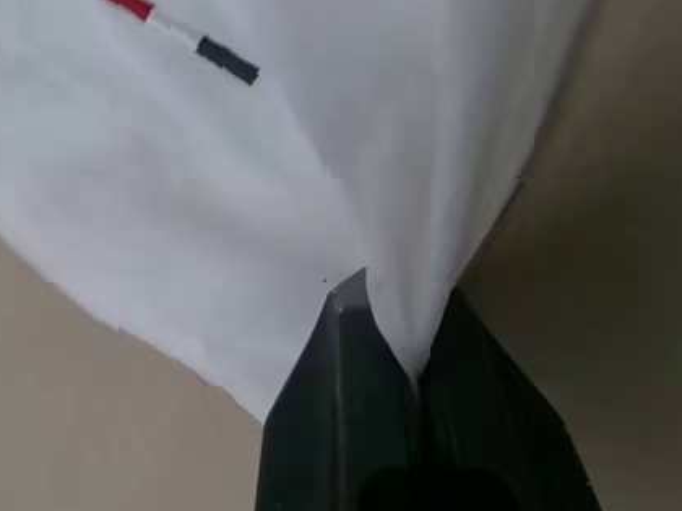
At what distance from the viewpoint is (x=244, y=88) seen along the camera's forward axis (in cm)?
10.7

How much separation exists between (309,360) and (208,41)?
6.4 centimetres

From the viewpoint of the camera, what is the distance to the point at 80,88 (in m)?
0.12

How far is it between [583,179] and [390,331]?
36 mm

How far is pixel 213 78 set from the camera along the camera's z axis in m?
0.11

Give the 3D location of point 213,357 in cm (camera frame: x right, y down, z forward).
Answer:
(-2.3, 1.9, 11.7)

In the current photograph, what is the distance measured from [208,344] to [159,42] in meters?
0.06

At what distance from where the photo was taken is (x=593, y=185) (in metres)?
0.09

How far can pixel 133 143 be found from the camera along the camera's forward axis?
0.394 feet

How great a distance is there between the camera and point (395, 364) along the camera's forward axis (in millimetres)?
68

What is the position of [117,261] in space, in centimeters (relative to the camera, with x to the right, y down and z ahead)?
(-4.4, 0.1, 12.7)

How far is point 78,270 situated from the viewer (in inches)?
5.23

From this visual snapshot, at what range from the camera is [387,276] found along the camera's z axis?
0.08m

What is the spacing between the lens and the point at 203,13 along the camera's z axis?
10.8 centimetres

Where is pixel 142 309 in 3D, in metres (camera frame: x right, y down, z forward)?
(-0.039, 0.010, 0.125)
